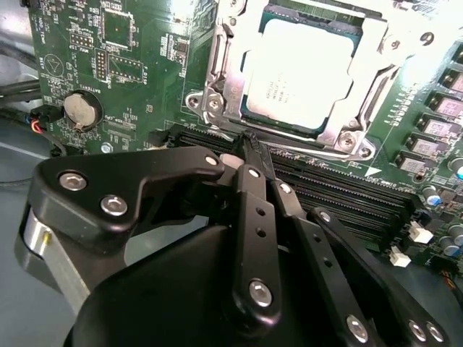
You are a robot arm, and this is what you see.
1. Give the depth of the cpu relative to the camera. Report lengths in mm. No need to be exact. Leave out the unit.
130
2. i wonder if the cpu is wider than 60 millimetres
No
